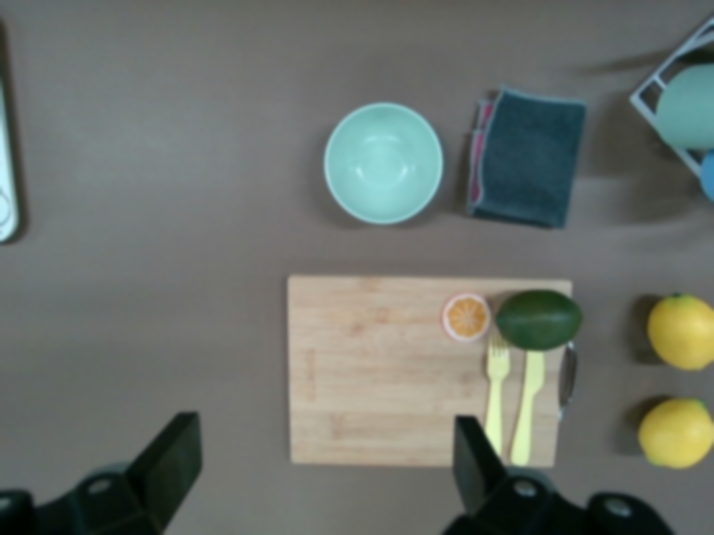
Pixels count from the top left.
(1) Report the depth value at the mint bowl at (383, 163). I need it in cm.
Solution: 47.8 centimetres
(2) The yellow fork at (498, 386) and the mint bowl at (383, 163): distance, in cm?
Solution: 29.5 centimetres
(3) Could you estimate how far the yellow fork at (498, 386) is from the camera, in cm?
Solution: 51.4 centimetres
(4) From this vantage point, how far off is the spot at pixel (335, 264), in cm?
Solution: 51.1 centimetres
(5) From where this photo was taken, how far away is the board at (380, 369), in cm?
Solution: 51.7 centimetres
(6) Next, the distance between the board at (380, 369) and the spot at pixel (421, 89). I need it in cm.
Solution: 32.5 centimetres
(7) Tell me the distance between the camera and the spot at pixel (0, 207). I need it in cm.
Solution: 50.1 centimetres
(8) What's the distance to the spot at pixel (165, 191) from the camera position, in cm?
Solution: 50.2 centimetres
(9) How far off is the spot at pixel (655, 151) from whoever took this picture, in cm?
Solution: 48.3 centimetres
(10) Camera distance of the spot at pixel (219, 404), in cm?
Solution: 54.0 centimetres
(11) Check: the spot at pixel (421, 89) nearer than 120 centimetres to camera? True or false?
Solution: true
